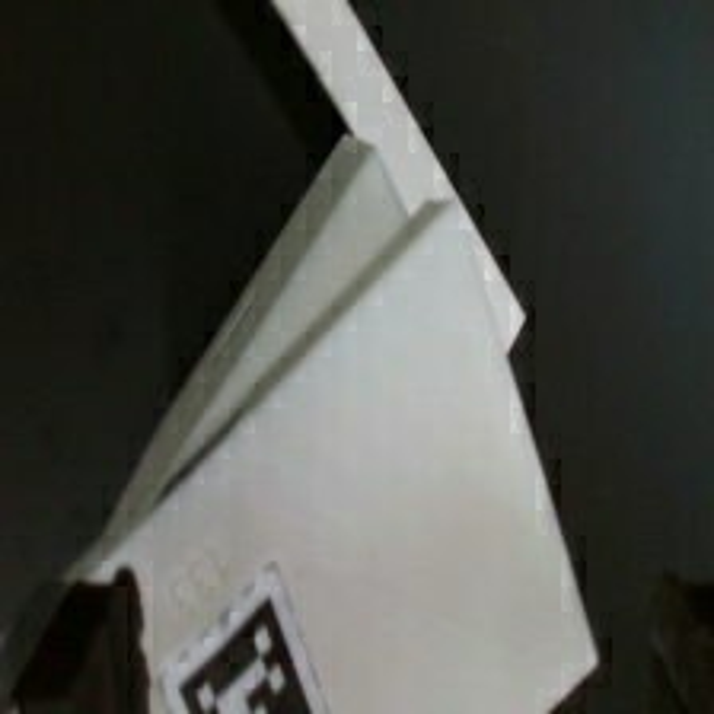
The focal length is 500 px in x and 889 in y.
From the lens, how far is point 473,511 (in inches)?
3.56

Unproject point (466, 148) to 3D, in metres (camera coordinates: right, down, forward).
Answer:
(0.052, -0.057, 0.250)

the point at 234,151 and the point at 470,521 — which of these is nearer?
the point at 470,521

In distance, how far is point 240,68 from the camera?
23.6cm

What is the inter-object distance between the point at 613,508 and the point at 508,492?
0.229m

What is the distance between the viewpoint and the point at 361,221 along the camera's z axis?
0.370ft

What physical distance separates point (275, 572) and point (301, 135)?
17.3cm

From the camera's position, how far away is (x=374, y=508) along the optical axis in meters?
0.089

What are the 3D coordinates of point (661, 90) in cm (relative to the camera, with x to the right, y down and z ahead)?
(15.1, -7.4, 25.5)

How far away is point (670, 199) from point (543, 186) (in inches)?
2.73

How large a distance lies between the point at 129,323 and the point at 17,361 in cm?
5.5

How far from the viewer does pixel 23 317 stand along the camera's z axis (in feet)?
0.797

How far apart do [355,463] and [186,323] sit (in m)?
0.184

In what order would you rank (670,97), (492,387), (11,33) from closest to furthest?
1. (492,387)
2. (11,33)
3. (670,97)

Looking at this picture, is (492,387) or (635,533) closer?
(492,387)

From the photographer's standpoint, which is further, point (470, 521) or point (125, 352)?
point (125, 352)

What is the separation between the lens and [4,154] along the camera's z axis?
0.763ft

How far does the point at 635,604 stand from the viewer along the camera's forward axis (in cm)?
29.5

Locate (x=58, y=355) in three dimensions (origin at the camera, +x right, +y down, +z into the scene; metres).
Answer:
(-0.148, 0.001, 0.247)

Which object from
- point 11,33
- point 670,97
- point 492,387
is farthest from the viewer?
point 670,97

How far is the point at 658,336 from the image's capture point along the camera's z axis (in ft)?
0.896

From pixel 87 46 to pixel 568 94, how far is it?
22.9cm

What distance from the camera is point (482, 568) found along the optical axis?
9.2 cm
